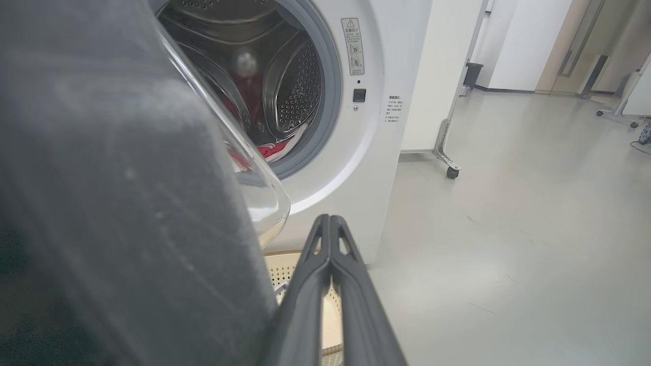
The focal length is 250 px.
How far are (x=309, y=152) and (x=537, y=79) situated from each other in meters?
3.258

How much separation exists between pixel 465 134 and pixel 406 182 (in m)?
0.754

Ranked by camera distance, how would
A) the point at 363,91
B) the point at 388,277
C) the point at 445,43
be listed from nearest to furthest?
the point at 363,91, the point at 388,277, the point at 445,43

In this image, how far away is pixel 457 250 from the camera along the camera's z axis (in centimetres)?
68.8

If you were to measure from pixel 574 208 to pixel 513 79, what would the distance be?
222.3 centimetres

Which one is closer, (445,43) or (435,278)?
(435,278)

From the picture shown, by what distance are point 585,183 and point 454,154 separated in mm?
566

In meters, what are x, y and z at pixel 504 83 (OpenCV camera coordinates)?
(1.850, -0.965, 2.545)

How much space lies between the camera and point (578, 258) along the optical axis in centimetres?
68.9

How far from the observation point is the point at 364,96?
36.2cm

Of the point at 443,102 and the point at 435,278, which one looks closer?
the point at 435,278

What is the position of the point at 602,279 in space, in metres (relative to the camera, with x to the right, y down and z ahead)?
(0.738, 0.278, 0.628)

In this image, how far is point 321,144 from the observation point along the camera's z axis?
39.6 centimetres

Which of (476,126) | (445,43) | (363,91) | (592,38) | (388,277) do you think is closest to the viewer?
(363,91)

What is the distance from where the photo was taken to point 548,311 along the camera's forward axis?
54.5 cm

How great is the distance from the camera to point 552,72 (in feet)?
8.271

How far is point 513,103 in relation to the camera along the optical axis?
2202 millimetres

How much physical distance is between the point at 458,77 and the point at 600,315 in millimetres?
854

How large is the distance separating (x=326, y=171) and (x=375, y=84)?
0.157 metres

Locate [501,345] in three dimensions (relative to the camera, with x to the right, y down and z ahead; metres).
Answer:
(0.347, 0.338, 0.480)

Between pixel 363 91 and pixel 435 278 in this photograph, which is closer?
pixel 363 91

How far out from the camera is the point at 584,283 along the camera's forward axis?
0.617 m

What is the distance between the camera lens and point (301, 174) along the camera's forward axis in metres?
0.420
